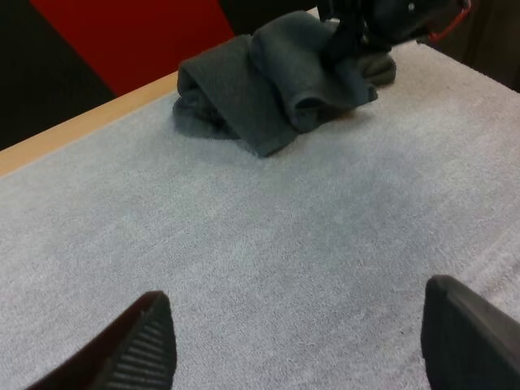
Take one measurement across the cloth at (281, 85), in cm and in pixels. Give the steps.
Actual size ≈ 11.6 cm
Opposite edges: (256, 32), (303, 132)
Apparent size = √((303 - 256)² + (132 - 32)²) = 110 px
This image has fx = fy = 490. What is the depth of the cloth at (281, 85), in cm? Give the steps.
Depth = focal length · actual size / apparent size = 490 · 11.6 / 110 = 51.7 cm
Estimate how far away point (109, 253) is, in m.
0.452
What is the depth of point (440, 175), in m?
0.496
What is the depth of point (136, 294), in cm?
42.4
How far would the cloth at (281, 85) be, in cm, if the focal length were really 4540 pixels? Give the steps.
Depth = focal length · actual size / apparent size = 4540 · 11.6 / 110 = 478.8 cm
